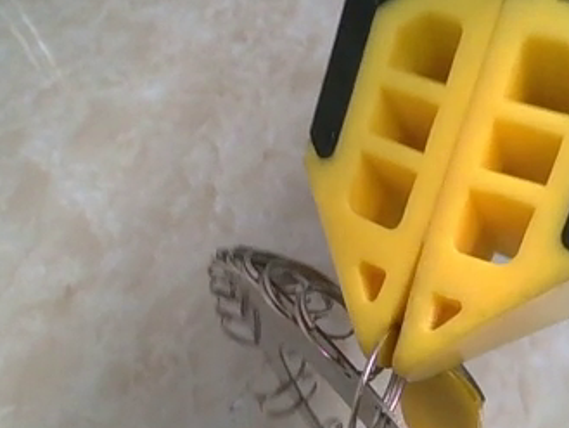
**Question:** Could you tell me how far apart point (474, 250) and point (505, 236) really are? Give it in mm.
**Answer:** 6 mm.

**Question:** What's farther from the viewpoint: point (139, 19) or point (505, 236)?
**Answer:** Point (139, 19).

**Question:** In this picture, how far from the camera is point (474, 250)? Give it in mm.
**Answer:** 111 mm.

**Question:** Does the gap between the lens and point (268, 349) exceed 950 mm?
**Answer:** No.

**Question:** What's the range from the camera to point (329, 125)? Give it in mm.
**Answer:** 113 mm.

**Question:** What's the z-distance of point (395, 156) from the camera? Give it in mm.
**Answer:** 107 mm.

